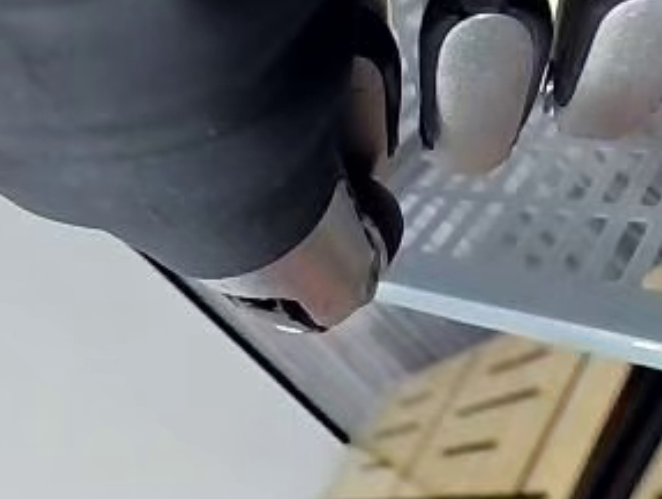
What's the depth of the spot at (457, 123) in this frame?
109 mm.
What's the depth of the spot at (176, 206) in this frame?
76 mm.
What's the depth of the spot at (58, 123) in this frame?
64 mm.
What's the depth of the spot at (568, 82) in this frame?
104 mm.
